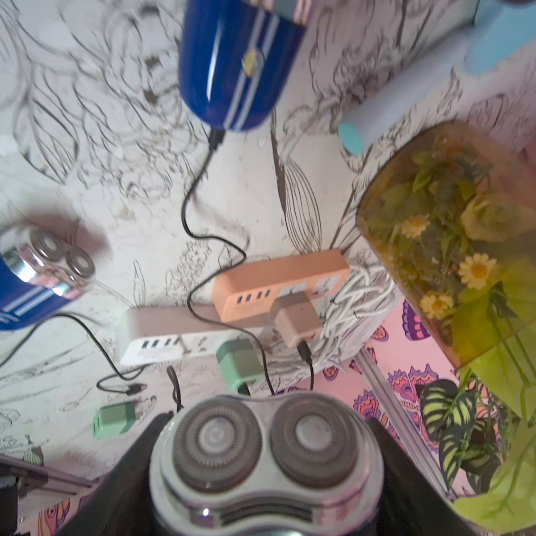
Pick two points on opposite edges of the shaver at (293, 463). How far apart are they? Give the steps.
Actual span ≈ 5.1 cm
Edge pixels: (150, 463), (383, 463)
Apparent span = 383 − 150 = 233 px
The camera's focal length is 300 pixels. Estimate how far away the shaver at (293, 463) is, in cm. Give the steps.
Depth = focal length × actual span ÷ apparent span = 300 × 5.1 ÷ 233 = 6.6 cm
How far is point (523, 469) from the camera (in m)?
0.17
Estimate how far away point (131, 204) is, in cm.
20.4
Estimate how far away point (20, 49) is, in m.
0.13
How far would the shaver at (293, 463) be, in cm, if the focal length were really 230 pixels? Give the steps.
Depth = focal length × actual span ÷ apparent span = 230 × 5.1 ÷ 233 = 5.0 cm
